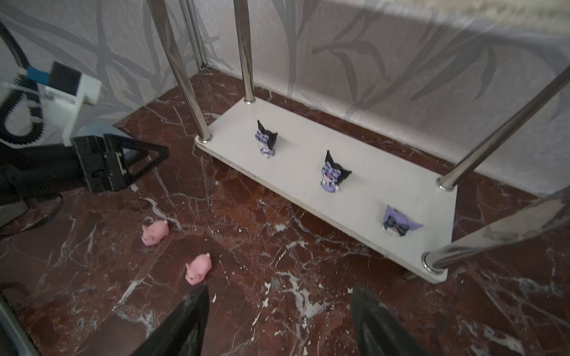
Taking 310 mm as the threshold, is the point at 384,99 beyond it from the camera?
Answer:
yep
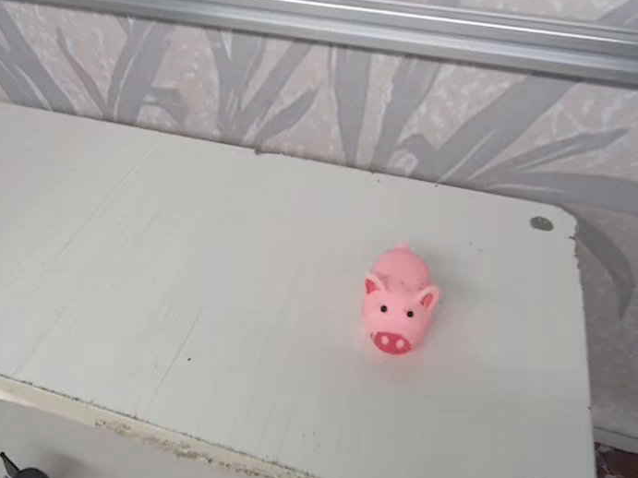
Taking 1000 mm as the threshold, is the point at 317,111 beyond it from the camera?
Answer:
nope
